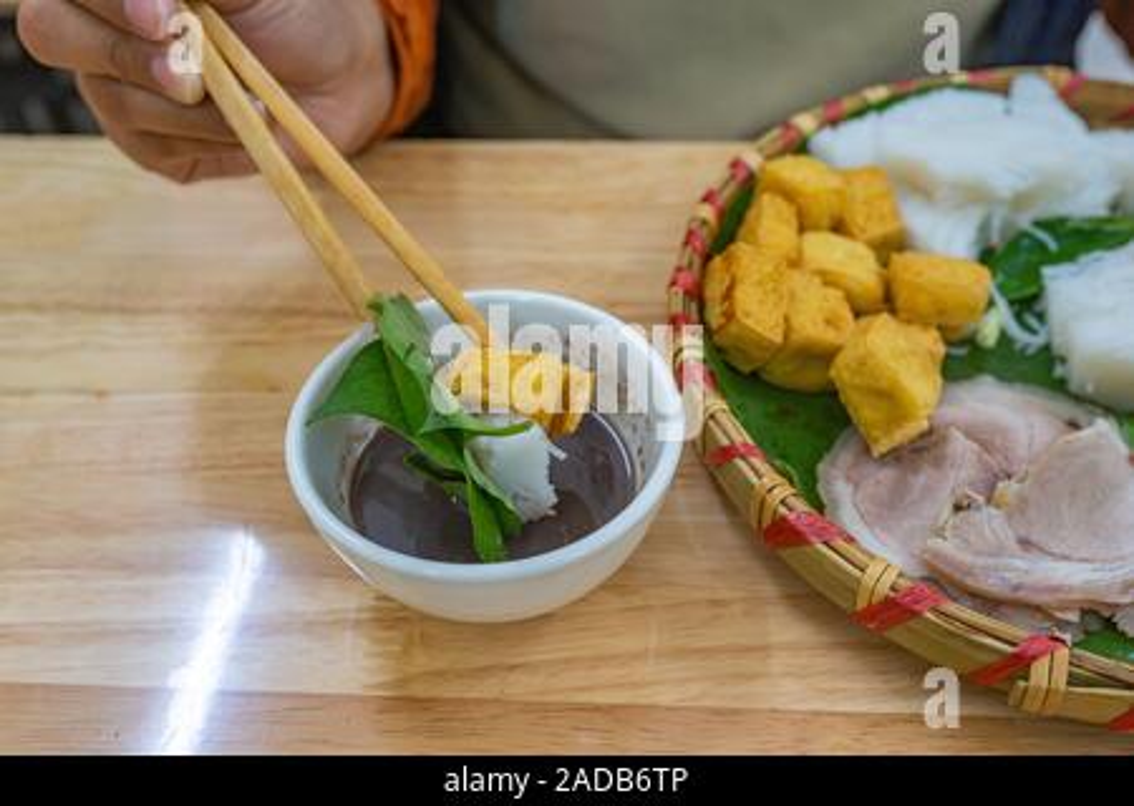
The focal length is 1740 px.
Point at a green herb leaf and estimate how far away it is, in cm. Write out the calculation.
Pixel: (424, 419)
Edge pixels: (371, 303), (505, 557)
Size in the image = sqrt((505 - 371)^2 + (557 - 303)^2) = 287 px
Actual size ≈ 8.4 cm
Depth = focal length * actual size / size in the image = 1740 * 8.4 / 287 = 50.9 cm
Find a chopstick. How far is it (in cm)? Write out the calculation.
Pixel: (286, 180)
Edge pixels: (202, 41), (369, 316)
Size in the image = sqrt((369 - 202)^2 + (316 - 41)^2) = 322 px
Actual size ≈ 9.9 cm
Depth = focal length * actual size / size in the image = 1740 * 9.9 / 322 = 53.5 cm
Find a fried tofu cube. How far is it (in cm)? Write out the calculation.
Pixel: (522, 386)
Edge pixels: (447, 368), (588, 401)
Size in the image = sqrt((588 - 447)^2 + (401 - 368)^2) = 145 px
Actual size ≈ 4.3 cm
Depth = focal length * actual size / size in the image = 1740 * 4.3 / 145 = 51.6 cm
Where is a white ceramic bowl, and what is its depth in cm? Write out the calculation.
Pixel: (502, 578)
Edge pixels: (306, 507), (679, 457)
Size in the image = sqrt((679 - 306)^2 + (507 - 457)^2) = 376 px
Actual size ≈ 10.9 cm
Depth = focal length * actual size / size in the image = 1740 * 10.9 / 376 = 50.4 cm
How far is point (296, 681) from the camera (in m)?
0.54
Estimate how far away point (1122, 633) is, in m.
0.54
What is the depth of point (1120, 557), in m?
0.55
